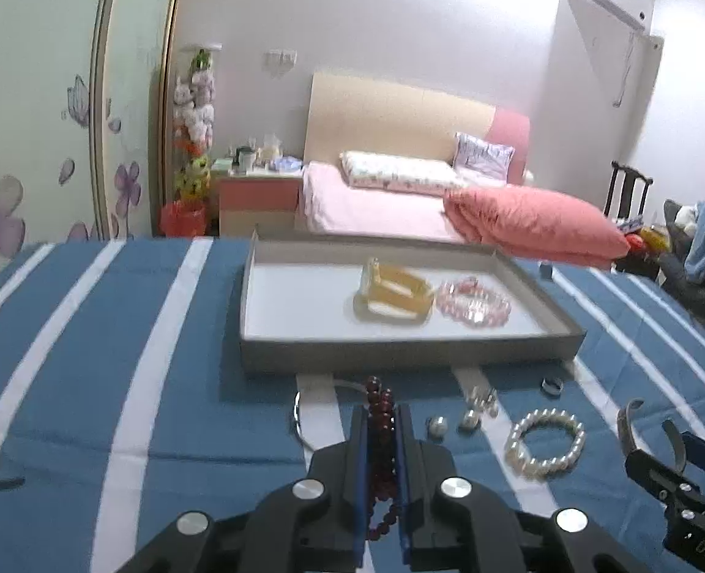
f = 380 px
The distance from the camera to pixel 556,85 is 2.173 m.
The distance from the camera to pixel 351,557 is 0.056 m.
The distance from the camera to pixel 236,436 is 0.223 m.
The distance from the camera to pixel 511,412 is 0.270 m.
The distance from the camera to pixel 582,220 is 1.295 m.
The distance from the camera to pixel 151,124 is 1.759 m.
